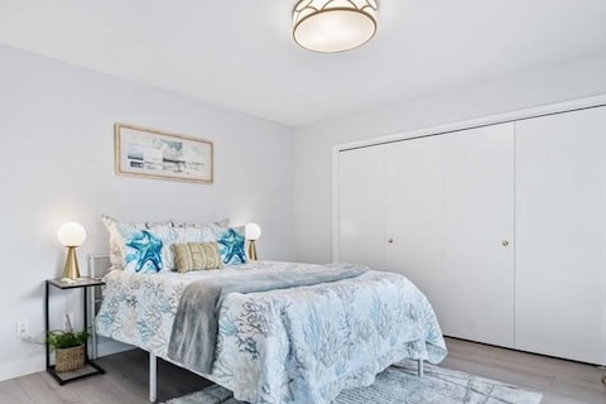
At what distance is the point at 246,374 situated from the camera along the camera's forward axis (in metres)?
1.77

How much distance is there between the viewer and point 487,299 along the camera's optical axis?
366 cm

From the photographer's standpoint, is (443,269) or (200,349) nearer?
(200,349)

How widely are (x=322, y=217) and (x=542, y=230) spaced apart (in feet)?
7.32

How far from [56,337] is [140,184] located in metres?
1.43

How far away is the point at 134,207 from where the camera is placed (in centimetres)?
334

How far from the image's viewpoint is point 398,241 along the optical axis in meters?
4.21

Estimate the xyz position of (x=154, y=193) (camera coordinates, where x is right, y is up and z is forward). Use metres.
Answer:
(-1.40, 0.08, 3.52)

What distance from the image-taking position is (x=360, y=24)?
7.70 ft

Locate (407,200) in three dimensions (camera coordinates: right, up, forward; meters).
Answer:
(1.07, 0.01, 4.16)

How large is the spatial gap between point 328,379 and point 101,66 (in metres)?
2.88

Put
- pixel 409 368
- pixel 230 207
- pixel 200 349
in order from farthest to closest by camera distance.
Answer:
1. pixel 230 207
2. pixel 409 368
3. pixel 200 349

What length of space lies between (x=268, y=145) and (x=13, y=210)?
2.82 m

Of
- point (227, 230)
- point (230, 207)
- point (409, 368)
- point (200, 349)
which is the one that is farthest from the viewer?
point (230, 207)

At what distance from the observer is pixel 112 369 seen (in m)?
2.75

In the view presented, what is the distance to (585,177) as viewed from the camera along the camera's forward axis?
3255mm

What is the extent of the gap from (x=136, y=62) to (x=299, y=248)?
9.65ft

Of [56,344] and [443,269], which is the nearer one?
[56,344]

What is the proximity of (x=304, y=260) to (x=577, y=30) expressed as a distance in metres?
3.38

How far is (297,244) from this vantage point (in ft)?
16.6

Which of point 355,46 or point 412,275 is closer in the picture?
point 355,46

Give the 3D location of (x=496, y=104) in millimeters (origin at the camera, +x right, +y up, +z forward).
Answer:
(1700, 861, 3668)

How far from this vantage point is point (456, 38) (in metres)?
2.86
